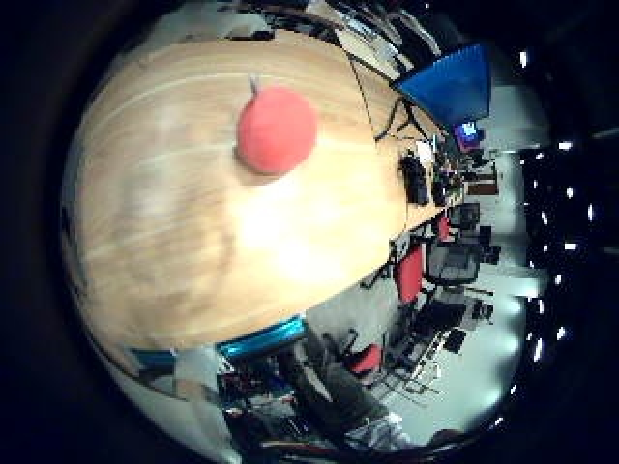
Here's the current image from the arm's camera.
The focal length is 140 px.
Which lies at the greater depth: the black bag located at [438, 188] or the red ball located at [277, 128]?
black bag
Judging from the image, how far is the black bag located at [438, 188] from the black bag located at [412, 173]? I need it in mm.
376
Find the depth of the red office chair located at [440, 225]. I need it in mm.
1559
